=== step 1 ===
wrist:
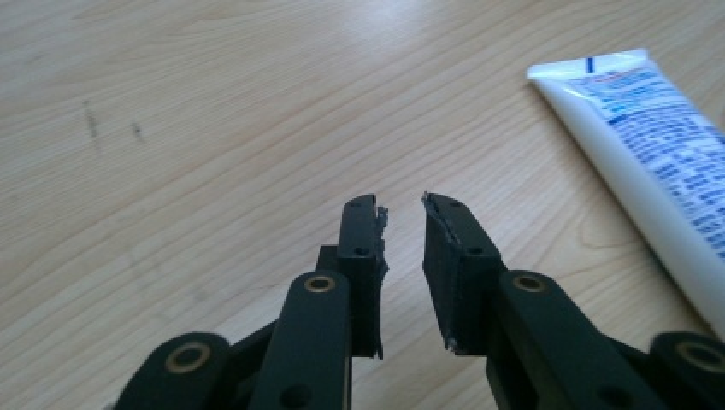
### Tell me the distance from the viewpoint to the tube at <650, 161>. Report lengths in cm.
13.8 cm

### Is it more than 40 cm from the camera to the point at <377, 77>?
no

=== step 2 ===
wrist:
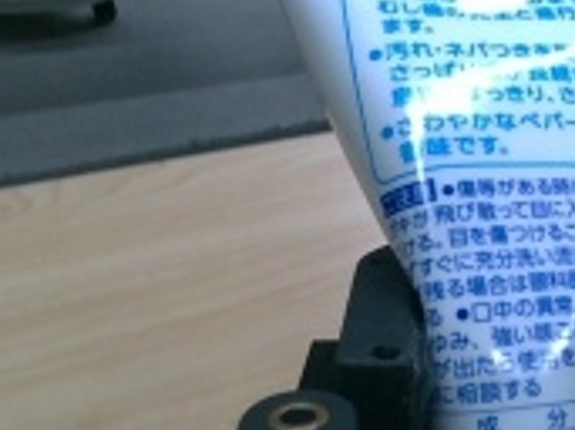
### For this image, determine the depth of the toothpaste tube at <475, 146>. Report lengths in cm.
9.0 cm

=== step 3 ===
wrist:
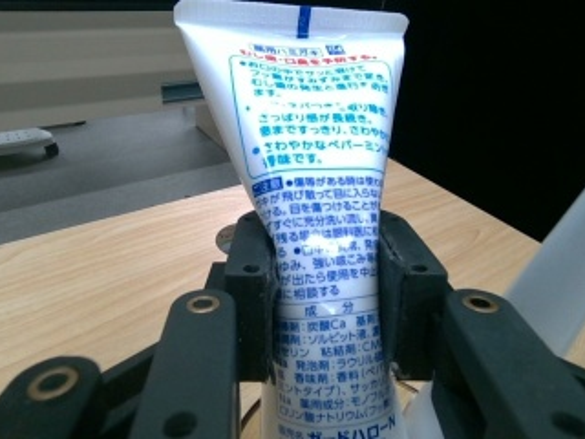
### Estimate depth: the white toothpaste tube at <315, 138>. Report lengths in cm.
9.2 cm

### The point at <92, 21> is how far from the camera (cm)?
102.2 cm

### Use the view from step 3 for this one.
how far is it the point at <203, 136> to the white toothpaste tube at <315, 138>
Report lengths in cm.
180.0 cm

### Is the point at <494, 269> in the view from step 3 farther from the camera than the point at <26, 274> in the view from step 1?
yes

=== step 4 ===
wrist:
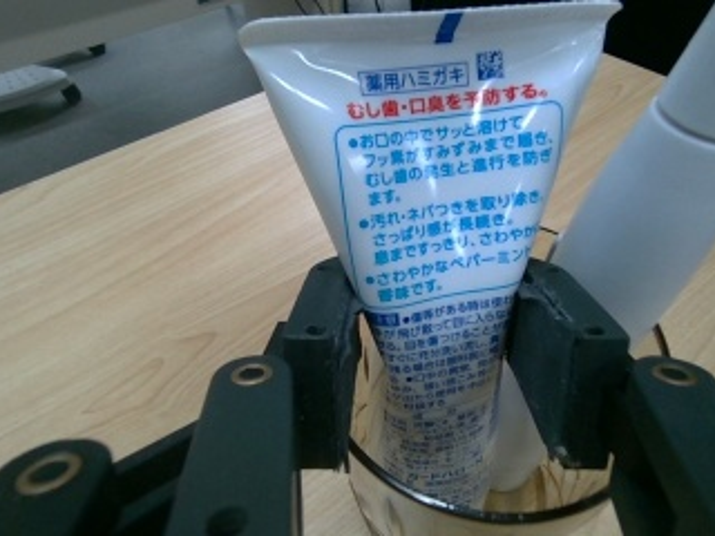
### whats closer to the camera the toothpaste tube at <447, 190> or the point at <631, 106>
the toothpaste tube at <447, 190>

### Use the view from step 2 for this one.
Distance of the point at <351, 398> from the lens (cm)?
7.7 cm

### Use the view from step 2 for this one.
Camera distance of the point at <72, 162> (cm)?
136.3 cm

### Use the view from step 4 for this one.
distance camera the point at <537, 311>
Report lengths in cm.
8.4 cm

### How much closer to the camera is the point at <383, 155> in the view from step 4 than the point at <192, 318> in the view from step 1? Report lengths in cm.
6.8 cm

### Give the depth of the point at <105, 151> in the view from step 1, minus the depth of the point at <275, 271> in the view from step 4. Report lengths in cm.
-6.7 cm

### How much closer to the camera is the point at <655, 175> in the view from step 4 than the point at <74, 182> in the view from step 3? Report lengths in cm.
129.2 cm

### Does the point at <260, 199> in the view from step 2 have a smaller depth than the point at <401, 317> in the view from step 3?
no

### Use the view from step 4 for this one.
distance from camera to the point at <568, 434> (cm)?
7.5 cm

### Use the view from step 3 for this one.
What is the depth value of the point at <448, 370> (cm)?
7.2 cm

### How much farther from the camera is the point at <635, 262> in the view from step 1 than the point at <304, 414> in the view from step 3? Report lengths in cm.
6.0 cm

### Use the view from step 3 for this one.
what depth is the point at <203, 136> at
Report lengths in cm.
180.7 cm

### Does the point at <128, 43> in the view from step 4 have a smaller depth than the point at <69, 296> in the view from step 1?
no

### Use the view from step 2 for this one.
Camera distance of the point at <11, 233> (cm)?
39.4 cm

